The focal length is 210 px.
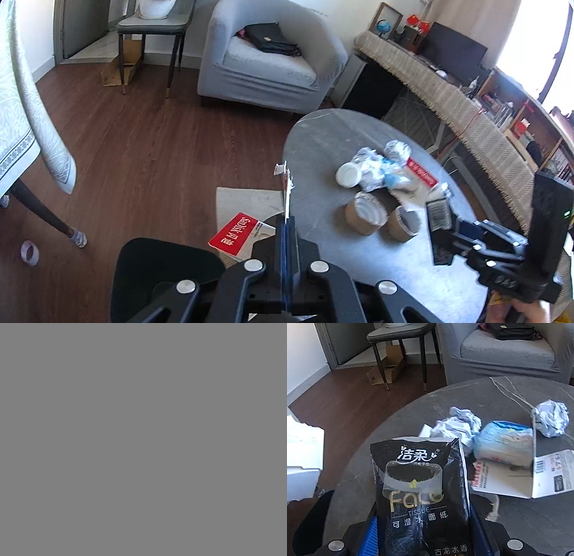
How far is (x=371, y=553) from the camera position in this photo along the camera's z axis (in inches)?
3.33

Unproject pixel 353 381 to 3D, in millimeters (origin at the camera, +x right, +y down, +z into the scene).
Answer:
(-686, -525, 1764)

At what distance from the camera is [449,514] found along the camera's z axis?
10.2 centimetres

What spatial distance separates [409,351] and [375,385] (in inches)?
17.23

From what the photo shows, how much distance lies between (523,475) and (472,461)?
54 millimetres

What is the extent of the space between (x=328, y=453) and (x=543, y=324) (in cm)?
140.9

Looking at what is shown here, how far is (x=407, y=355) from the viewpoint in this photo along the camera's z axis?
1756 millimetres

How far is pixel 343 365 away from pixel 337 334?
0.389 meters

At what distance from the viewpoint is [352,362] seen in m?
2.160

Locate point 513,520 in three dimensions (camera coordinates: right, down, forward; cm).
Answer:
(7.4, 7.1, 16.9)

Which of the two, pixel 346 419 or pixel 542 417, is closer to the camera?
pixel 542 417

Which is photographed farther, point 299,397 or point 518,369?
point 299,397

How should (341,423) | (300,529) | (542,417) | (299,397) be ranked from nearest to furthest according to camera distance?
(542,417) < (300,529) < (341,423) < (299,397)

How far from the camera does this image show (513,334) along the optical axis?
985 mm

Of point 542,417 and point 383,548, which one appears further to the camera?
point 542,417

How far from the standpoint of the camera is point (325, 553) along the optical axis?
67 millimetres

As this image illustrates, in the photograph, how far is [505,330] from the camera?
3.286 ft

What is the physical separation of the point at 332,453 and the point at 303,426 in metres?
0.957

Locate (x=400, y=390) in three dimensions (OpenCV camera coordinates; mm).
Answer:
(-214, -345, 1462)

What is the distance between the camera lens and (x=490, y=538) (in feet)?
0.274

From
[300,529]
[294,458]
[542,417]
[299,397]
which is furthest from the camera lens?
[299,397]

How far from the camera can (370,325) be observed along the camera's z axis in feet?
8.085
